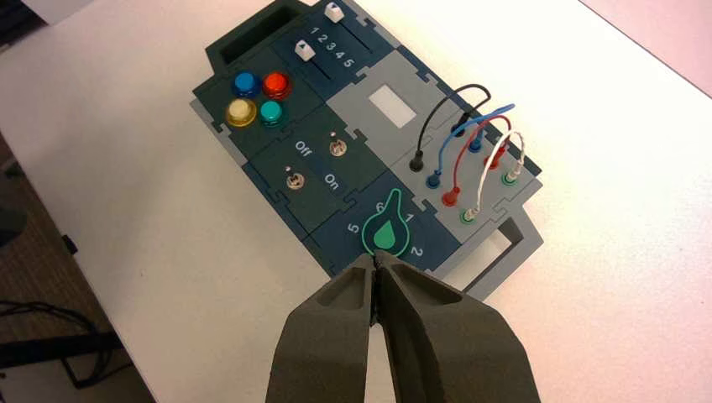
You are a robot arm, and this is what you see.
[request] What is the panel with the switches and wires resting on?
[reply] A pale, flat tabletop.
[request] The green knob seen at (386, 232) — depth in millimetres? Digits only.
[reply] 310
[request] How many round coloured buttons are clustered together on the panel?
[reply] Four buttons.
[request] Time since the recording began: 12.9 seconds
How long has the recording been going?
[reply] The recording has been going for 12.9 seconds.
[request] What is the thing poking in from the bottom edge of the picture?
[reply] It is a dark two-fingered gripper.
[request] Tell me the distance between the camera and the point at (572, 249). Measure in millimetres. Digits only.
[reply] 401
